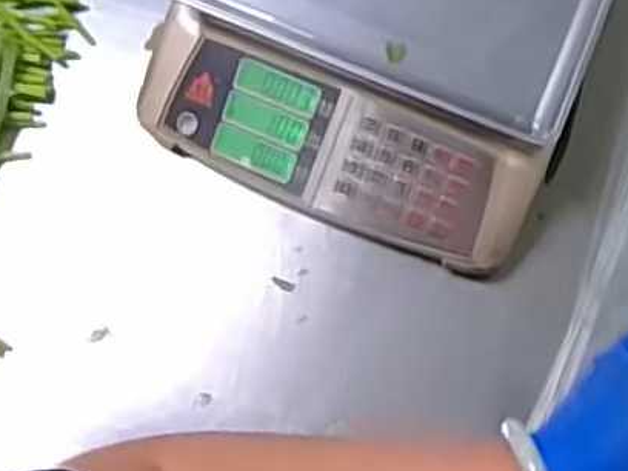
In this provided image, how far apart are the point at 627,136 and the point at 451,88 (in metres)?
0.173

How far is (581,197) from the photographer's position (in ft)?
2.376

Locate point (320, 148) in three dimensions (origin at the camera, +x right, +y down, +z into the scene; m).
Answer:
(0.006, -0.067, 0.696)

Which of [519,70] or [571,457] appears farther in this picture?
[519,70]

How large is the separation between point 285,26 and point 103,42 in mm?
177

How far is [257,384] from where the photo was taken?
71.2cm

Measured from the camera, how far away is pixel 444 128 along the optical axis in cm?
66.7

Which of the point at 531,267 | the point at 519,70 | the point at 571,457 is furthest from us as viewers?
the point at 531,267

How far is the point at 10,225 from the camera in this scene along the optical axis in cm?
73.9

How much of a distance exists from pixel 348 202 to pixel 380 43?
0.404 ft

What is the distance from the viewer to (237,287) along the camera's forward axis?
0.722 meters

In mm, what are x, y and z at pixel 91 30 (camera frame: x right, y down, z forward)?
(-183, -170, 759)

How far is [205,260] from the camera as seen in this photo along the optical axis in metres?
0.731

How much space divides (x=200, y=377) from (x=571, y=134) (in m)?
0.352

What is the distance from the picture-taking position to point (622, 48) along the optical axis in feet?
2.416

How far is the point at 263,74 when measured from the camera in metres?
0.687

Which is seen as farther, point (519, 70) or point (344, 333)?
point (344, 333)

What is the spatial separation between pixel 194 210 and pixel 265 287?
0.086 m

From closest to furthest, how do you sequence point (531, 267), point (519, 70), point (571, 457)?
point (571, 457) → point (519, 70) → point (531, 267)

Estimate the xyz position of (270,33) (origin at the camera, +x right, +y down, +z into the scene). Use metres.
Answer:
(-0.032, -0.150, 0.673)

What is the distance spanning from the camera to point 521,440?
0.492 metres

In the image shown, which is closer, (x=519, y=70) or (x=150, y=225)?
(x=519, y=70)
